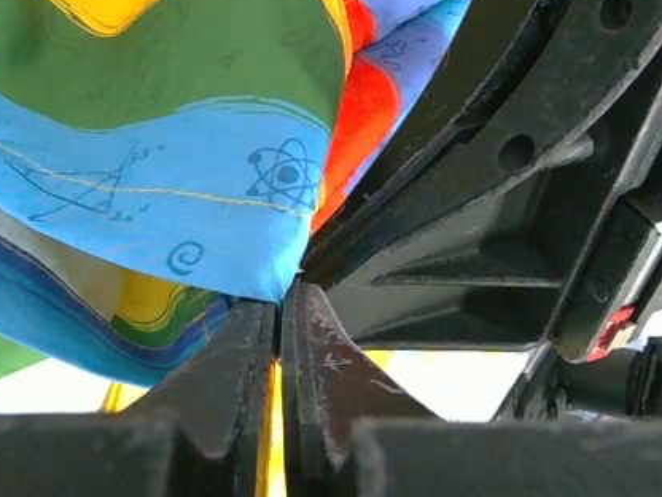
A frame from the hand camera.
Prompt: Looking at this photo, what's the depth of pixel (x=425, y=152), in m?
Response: 0.162 meters

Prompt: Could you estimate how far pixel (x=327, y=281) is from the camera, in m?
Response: 0.163 meters

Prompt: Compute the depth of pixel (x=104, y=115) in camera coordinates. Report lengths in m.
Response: 0.168 meters

